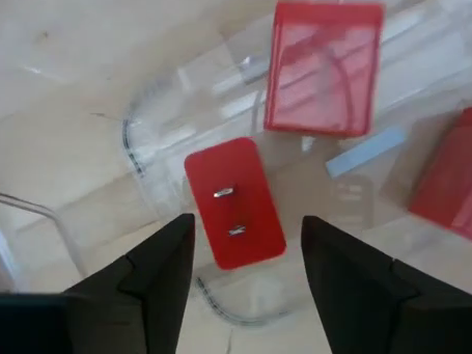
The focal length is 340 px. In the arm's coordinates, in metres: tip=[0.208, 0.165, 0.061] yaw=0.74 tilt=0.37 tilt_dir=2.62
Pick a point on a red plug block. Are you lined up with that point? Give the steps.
Red plug block: pixel (327, 32)
Spot straight below the gripper: (247, 222)
Error right in the picture ≈ 0.033 m
Error up in the picture ≈ 0.077 m
Picture right, in the arm's axes = (cos(yaw), sin(yaw)) = (cos(0.74), sin(0.74)) = (0.738, 0.674)
Picture up, in the arm's axes = (-sin(yaw), cos(yaw)) = (-0.674, 0.738)
Move = error right * picture right + error up * picture up = 0.033 * (0.738, 0.674) + 0.077 * (-0.674, 0.738) = (-0.028, 0.079) m
Goal = tip + move = (0.208, 0.165) + (-0.028, 0.079) = (0.180, 0.244) m
Distance to move = sqrt((-0.028)^2 + 0.079^2) = 0.084 m
Lined up (within 0.02 m)? 0.084 >= 0.02, so no
